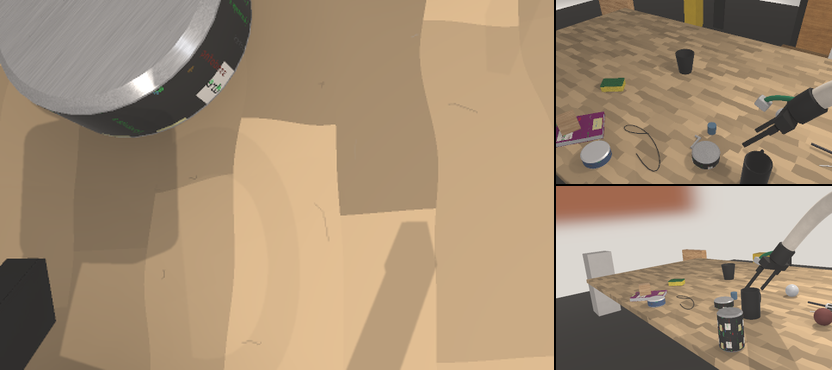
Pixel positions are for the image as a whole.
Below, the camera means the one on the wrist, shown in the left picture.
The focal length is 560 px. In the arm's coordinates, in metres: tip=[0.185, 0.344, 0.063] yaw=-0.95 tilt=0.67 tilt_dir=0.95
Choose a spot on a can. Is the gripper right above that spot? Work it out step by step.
Can: pixel (123, 14)
Spot straight below the gripper: (376, 292)
Gap right in the picture ~ -0.074 m
Gap up in the picture ~ 0.086 m
Picture right, in the arm's axes = (cos(yaw), sin(yaw)) = (cos(-0.95), sin(-0.95)) = (0.582, -0.813)
Picture up, in the arm's axes = (-sin(yaw), cos(yaw)) = (0.813, 0.582)
Move = gap right * picture right + gap up * picture up = -0.074 * (0.582, -0.813) + 0.086 * (0.813, 0.582) = (0.027, 0.110) m
New position = tip + move = (0.185, 0.344) + (0.027, 0.110) = (0.212, 0.454) m
Length of the move = sqrt(0.027**2 + 0.110**2) = 0.113 m
Lined up (within 0.02 m)? 0.113 >= 0.02, so no
